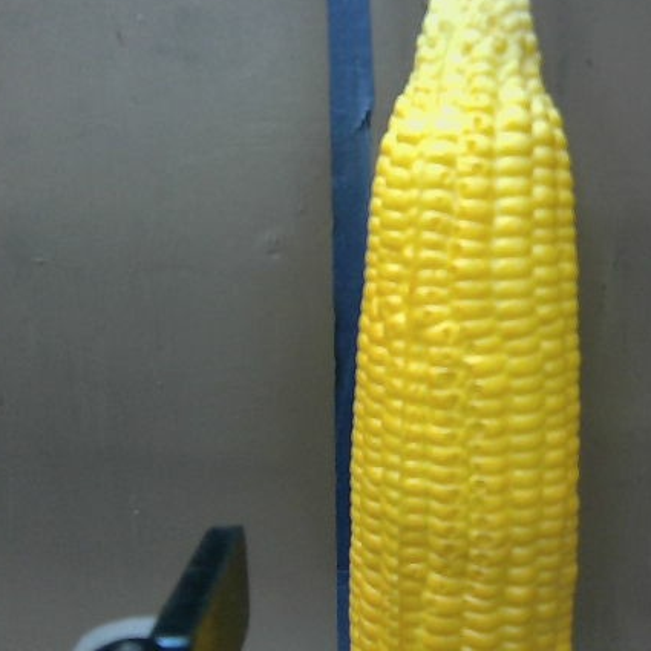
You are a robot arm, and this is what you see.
<question>Looking through the gripper camera, what's the vertical distance between the gripper's aim line and the corn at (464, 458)?
(A) 1.1 inches up
(B) 1.1 inches down</question>
<answer>(A)</answer>
